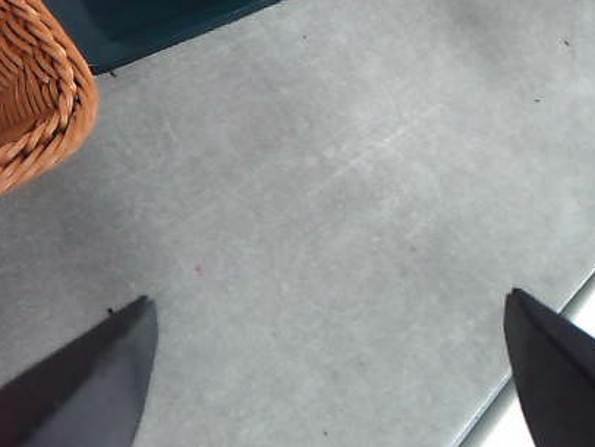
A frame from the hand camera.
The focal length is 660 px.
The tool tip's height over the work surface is 20 cm.
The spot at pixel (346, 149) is 0 cm above the work surface.
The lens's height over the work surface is 31 cm.
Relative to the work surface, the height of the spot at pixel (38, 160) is 6 cm.
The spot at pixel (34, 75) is 5 cm above the work surface.
